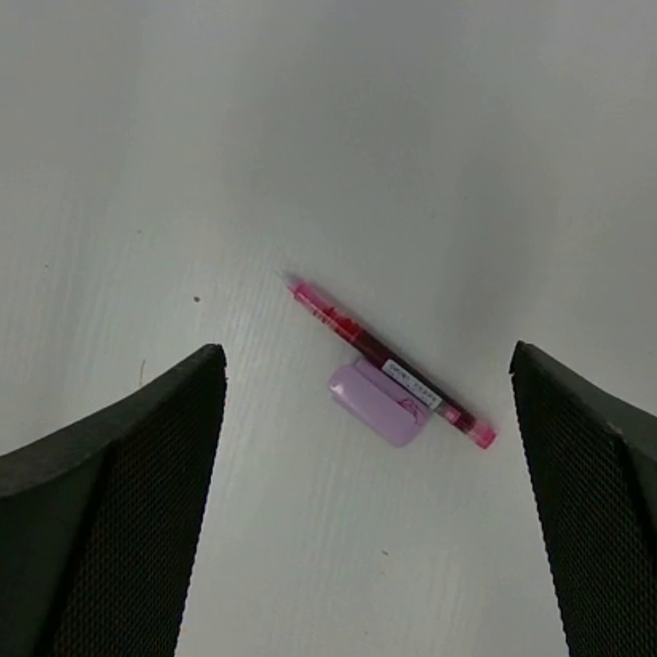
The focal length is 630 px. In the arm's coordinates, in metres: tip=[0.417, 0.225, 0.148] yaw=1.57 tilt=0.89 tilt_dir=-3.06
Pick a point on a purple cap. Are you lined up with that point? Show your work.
Purple cap: at (374, 400)
Where the gripper would land, going straight down: (399, 327)
Error right in the picture ~ -0.010 m
Error up in the picture ~ -0.031 m
Picture right, in the arm's axes = (cos(yaw), sin(yaw)) = (cos(1.57), sin(1.57)) = (0.001, 1.000)
Picture up, in the arm's axes = (-sin(yaw), cos(yaw)) = (-1.000, 0.001)
Move = error right * picture right + error up * picture up = -0.010 * (0.001, 1.000) + (-0.031) * (-1.000, 0.001) = (0.031, -0.010) m
Target = tip + move = (0.417, 0.225) + (0.031, -0.010) = (0.448, 0.215) m
Distance to move = sqrt(0.031**2 + (-0.010)**2) = 0.033 m
Lined up (within 0.02 m)? 0.033 >= 0.02, so no
